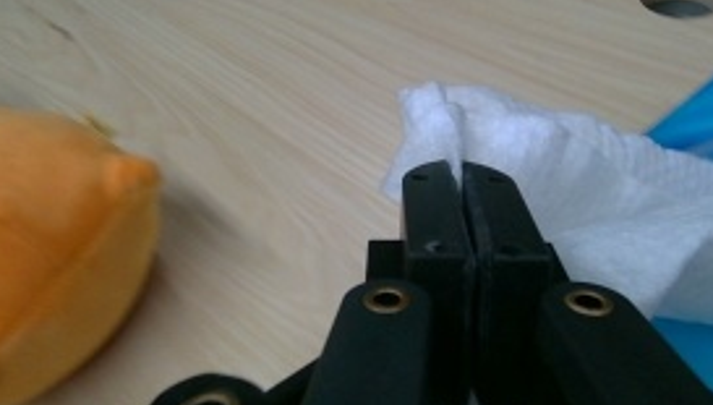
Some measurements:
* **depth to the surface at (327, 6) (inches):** 15.8
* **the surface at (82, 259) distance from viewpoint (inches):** 8.3
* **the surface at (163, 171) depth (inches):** 12.9
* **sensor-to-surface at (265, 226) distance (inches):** 11.2
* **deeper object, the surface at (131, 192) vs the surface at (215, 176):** surface at (215, 176)
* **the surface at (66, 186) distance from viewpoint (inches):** 8.2
